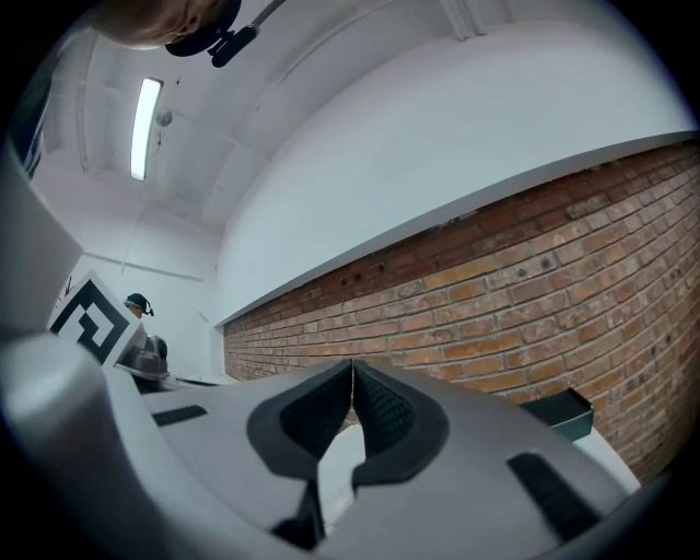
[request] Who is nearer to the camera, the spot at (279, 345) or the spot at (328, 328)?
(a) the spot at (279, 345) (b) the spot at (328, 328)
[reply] b
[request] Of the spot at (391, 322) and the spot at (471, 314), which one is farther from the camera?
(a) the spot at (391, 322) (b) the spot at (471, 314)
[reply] a
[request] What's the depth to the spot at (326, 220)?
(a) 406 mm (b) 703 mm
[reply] b
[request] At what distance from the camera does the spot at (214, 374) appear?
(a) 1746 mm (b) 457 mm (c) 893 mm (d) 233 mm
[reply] a
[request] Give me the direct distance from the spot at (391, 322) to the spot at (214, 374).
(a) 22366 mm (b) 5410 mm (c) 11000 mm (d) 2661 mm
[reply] d
